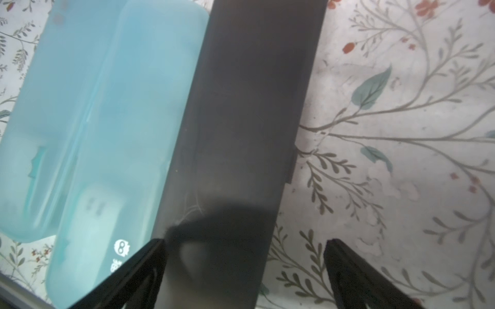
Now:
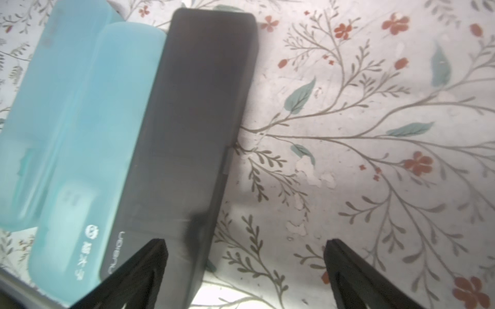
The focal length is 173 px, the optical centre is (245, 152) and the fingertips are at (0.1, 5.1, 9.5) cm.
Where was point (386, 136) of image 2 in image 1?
[485, 138]
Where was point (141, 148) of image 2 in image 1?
[182, 149]
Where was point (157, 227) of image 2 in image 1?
[204, 241]
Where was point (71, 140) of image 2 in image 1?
[92, 137]
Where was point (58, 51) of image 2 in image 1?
[72, 30]
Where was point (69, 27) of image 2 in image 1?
[84, 2]
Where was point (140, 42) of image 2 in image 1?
[176, 20]
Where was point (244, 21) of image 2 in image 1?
out of view
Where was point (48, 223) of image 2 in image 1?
[68, 235]
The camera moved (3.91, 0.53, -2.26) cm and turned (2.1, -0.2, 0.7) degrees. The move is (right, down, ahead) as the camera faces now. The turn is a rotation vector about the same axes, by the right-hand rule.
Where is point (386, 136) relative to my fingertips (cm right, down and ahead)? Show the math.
In image 1: (485, 138)
Lens distortion: small
Without the rotation = (485, 138) rotated by (-2.1, 0.2, -0.7) degrees = (486, 141)
Disparity in x = 486 - 386 = 100 px
Pixels from centre = 486 - 245 = 241 px
Depth = (focal length * move right - pixels from centre * move ahead) / disparity = (173 * 3.91 - 241 * (-2.26)) / 100 = (676.43 - (-544.66)) / 100 = 1221.09 / 100 = 12.2 cm
Right of the camera = (x - centre x) * depth / focal length = (386 - 245) * 12.2 / 173 = 9.9 cm
Down from the camera = (y - centre y) * depth / focal length = (136 - 152) * 12.2 / 173 = -1.1 cm
From the fingertips = (right, down, depth) - fingertips = (9.9, -1.1, 12.2) - (0.1, 5.1, 9.5) = (9.8, -6.2, 2.7) cm
Is that point where the fingertips would close? no
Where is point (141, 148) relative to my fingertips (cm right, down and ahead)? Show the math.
In image 1: (182, 149)
Lens distortion: small
Without the rotation = (182, 149) rotated by (-2.1, 0.2, -0.7) degrees = (183, 156)
Disparity in x = 183 - 141 = 42 px
Pixels from centre = 183 - 245 = -62 px
Depth = (focal length * move right - pixels from centre * move ahead) / disparity = (173 * 3.91 - (-62) * (-2.26)) / 42 = (676.43 - 140.12) / 42 = 536.31 / 42 = 12.8 cm
Right of the camera = (x - centre x) * depth / focal length = (141 - 245) * 12.8 / 173 = -7.7 cm
Down from the camera = (y - centre y) * depth / focal length = (148 - 152) * 12.8 / 173 = -0.3 cm
From the fingertips = (right, down, depth) - fingertips = (-7.7, -0.3, 12.8) - (0.1, 5.1, 9.5) = (-7.8, -5.4, 3.3) cm
Is that point where the fingertips would close? no
